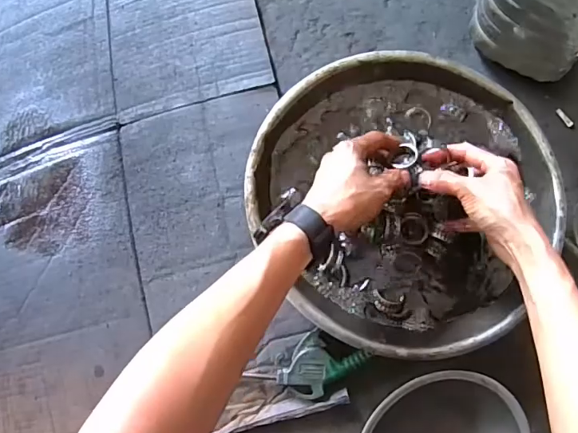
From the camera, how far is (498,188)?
393mm

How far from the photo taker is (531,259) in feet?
1.154

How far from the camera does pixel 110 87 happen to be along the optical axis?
59.8 centimetres

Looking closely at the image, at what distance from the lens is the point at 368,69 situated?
51.3 centimetres

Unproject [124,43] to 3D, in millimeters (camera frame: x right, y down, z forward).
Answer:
(-219, -243, 613)

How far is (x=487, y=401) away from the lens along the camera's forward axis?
47.5 centimetres

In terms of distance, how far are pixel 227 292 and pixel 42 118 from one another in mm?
445

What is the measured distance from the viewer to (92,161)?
0.571 meters

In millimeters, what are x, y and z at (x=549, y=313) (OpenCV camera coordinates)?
(195, 65, 325)

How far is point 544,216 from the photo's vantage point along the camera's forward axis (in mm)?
484

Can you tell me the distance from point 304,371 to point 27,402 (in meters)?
0.347

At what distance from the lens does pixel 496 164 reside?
1.379 ft

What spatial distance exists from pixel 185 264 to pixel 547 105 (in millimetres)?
493

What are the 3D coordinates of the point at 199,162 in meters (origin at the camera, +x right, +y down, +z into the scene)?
(-0.103, -0.065, 0.564)

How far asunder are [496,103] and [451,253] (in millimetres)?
180

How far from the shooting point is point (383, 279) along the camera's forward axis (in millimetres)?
489
